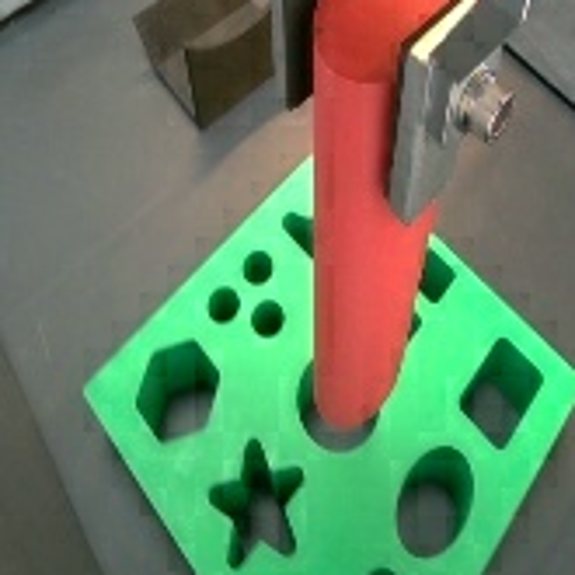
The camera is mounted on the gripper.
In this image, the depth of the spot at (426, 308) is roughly 368 millimetres.
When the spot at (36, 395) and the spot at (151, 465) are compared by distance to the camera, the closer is the spot at (151, 465).
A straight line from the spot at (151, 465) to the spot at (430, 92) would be 278 millimetres long.
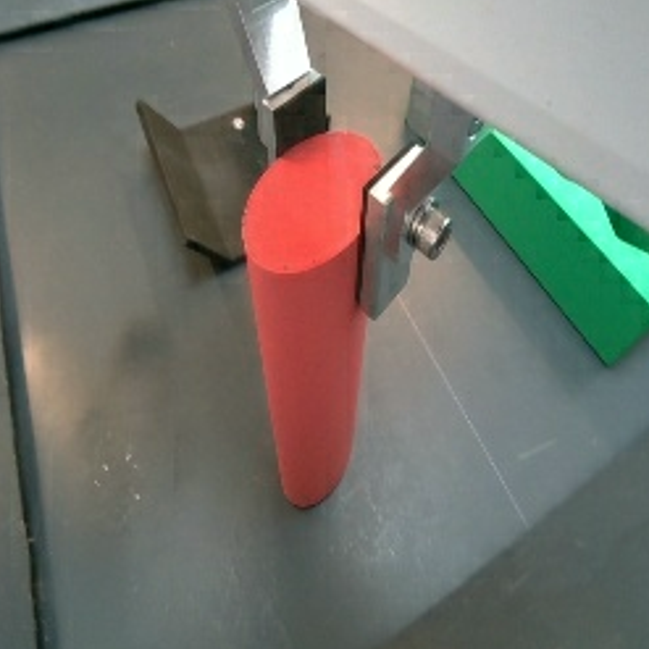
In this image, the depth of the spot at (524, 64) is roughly 63 millimetres.
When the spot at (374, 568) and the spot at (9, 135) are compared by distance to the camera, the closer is the spot at (374, 568).
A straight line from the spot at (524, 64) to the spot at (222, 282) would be 255 millimetres long.
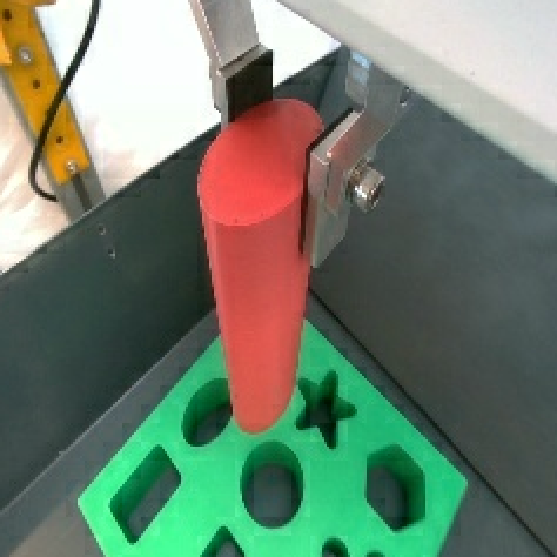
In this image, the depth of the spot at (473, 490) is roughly 354 millimetres.
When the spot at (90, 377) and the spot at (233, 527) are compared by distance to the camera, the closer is the spot at (233, 527).
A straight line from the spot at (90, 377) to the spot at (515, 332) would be 401 millimetres long.
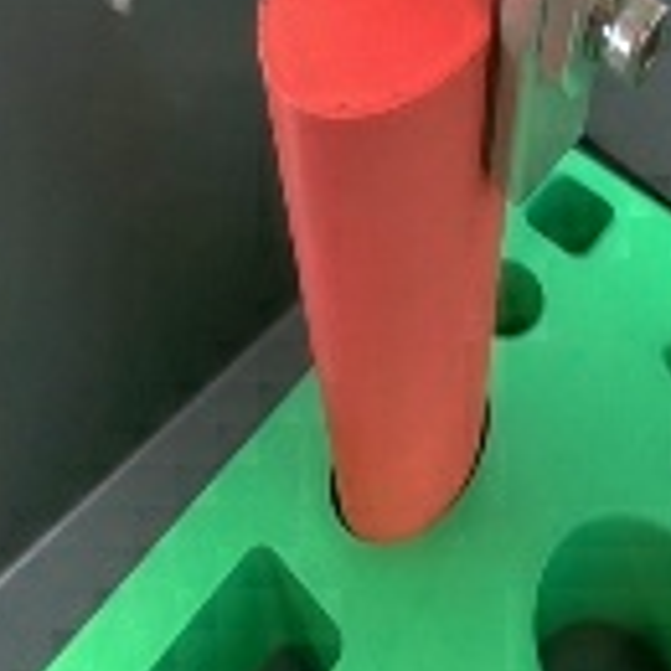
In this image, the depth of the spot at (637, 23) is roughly 106 millimetres.
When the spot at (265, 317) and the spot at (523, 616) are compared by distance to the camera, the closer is the spot at (523, 616).
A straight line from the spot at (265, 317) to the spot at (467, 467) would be 127 millimetres long.
